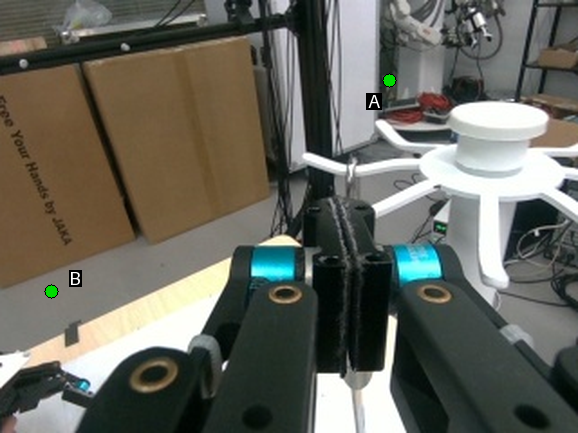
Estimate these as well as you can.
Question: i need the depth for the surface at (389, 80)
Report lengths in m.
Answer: 3.06 metres

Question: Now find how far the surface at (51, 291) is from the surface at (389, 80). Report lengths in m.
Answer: 2.66 metres

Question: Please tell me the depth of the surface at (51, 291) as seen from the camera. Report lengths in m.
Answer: 1.80 metres

